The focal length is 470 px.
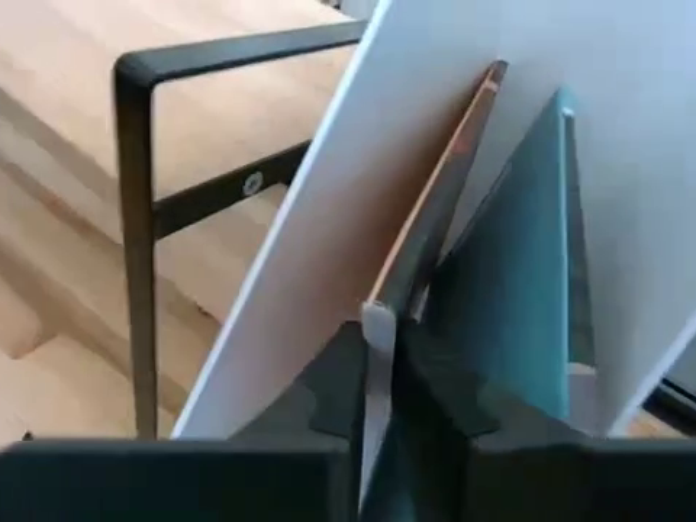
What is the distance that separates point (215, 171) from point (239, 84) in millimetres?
53

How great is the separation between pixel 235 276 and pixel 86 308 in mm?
87

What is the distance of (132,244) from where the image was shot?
0.115 metres

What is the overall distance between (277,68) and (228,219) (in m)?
0.177

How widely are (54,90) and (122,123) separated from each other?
55 mm

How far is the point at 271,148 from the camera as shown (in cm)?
13.6

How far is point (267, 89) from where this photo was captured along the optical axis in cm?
16.3

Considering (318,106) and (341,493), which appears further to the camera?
(318,106)

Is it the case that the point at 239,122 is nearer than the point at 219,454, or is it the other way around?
the point at 219,454

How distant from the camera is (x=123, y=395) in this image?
0.225 metres

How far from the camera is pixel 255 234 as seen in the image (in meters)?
0.336

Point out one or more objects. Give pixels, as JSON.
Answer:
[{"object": "brown book", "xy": [456, 173]}, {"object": "teal book", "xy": [511, 276]}]

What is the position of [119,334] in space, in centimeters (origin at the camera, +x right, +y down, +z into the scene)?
(-12.2, 3.9, 24.8)

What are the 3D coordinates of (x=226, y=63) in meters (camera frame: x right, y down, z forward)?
(-0.026, -0.042, 0.100)

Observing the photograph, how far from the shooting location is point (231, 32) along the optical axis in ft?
0.648

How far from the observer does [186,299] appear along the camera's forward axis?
10.94 inches

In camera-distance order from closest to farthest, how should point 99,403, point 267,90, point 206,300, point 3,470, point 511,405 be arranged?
point 3,470 < point 511,405 < point 267,90 < point 99,403 < point 206,300

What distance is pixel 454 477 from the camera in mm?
64
